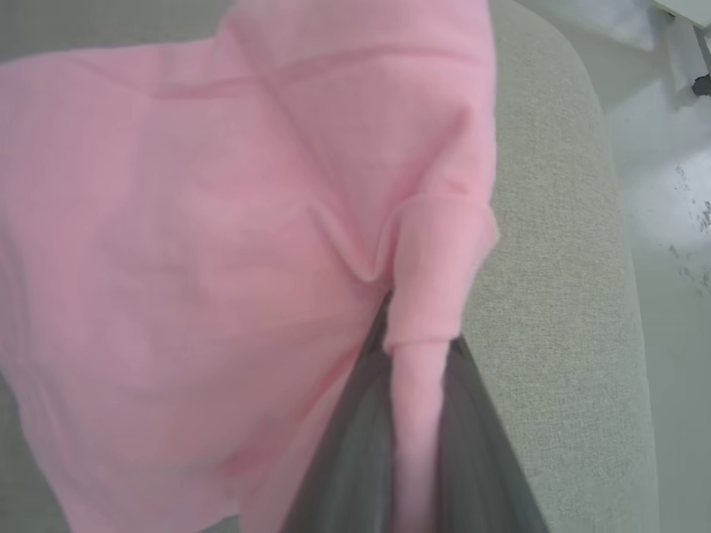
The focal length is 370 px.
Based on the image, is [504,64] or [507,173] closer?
[507,173]

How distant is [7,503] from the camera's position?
0.408 ft

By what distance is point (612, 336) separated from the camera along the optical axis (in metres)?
0.22

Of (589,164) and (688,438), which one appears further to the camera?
(688,438)

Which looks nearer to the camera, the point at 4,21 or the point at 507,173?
the point at 4,21

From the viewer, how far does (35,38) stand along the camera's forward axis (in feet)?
0.52

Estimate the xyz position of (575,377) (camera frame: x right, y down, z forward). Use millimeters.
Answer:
(130, 66, 202)

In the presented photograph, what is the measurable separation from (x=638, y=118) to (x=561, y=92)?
2.550ft

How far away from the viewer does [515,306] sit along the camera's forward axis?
19.6 cm

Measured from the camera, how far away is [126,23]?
0.17m

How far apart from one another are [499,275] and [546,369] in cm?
6.0

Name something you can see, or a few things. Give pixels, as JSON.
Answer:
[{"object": "garment", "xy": [172, 259]}]

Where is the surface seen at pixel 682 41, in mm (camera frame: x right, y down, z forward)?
(959, -669, 933)

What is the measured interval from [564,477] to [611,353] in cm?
8.3

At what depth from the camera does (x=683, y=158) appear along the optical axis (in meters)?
0.80

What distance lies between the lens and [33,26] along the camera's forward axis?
0.16 metres

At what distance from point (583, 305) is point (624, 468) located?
0.332ft

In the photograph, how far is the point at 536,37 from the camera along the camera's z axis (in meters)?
0.28
